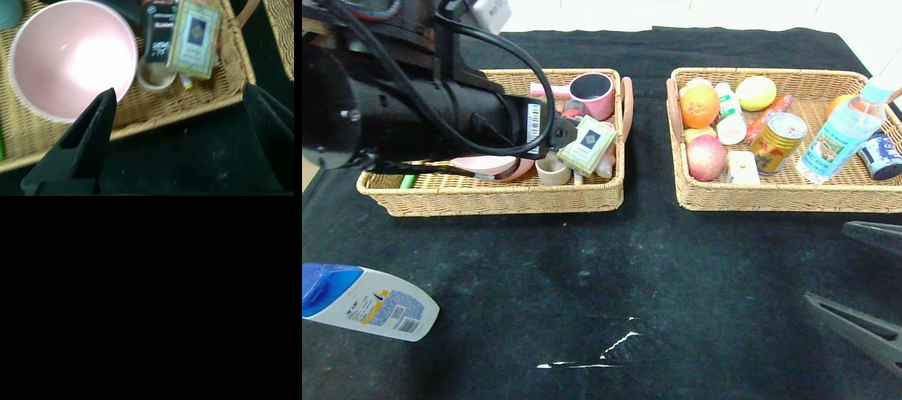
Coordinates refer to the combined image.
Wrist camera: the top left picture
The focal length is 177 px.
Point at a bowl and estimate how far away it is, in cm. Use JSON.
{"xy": [73, 57], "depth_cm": 27.0}
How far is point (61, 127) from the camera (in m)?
0.270
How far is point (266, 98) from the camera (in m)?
0.099
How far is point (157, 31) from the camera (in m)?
0.236
